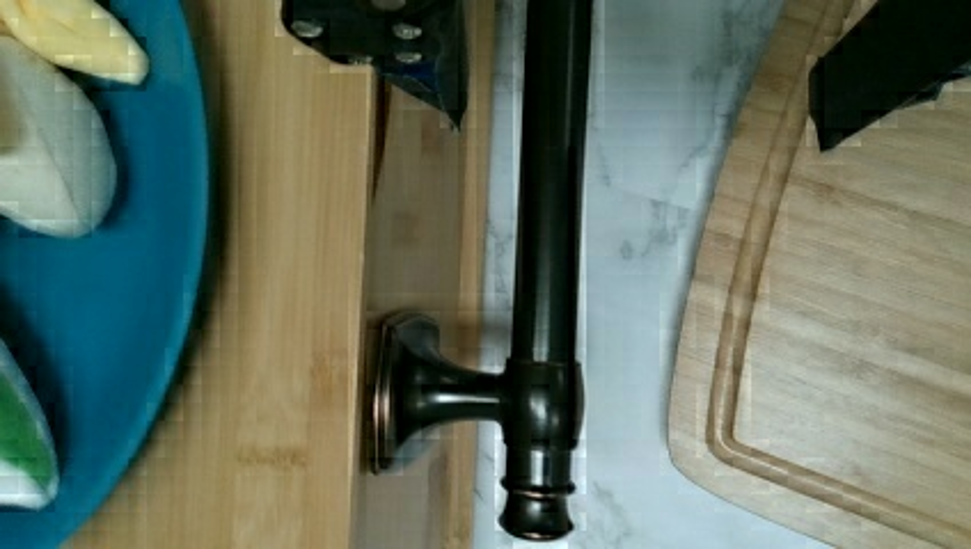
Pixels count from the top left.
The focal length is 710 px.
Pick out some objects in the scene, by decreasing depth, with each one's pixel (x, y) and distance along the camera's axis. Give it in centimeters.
1. wooden cutting board: [820, 390], 27.0 cm
2. blue plate: [97, 323], 21.4 cm
3. yellow food piece: [76, 35], 20.0 cm
4. green and white object: [28, 458], 19.4 cm
5. white food piece: [17, 488], 19.2 cm
6. white food piece: [58, 168], 19.0 cm

